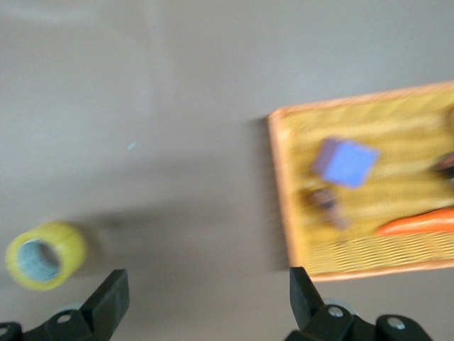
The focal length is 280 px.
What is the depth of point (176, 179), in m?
0.493
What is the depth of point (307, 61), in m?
0.455
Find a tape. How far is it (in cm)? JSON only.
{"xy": [46, 256], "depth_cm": 51.8}
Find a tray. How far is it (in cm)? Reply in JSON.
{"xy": [333, 234], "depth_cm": 49.2}
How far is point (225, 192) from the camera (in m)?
0.493
